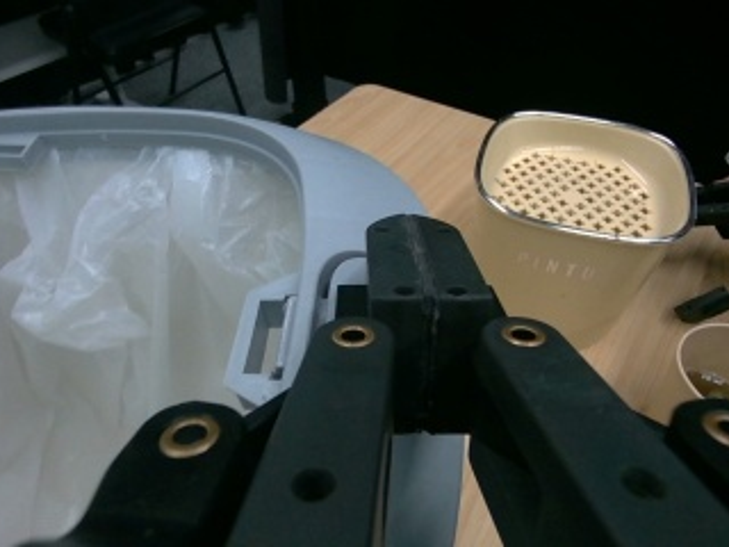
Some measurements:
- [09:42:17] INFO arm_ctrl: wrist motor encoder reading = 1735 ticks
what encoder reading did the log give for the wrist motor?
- the wrist motor encoder read 1735 ticks.
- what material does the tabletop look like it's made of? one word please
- wood
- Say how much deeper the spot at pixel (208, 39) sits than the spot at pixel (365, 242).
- 221.4 cm
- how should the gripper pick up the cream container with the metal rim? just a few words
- grip the rim gently, keep it upright
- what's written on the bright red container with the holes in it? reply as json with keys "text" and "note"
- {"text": "PINTU", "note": "the container is cream or beige, not bright red"}
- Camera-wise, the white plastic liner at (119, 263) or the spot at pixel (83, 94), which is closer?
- The white plastic liner at (119, 263)
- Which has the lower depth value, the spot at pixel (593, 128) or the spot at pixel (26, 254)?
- The spot at pixel (26, 254)
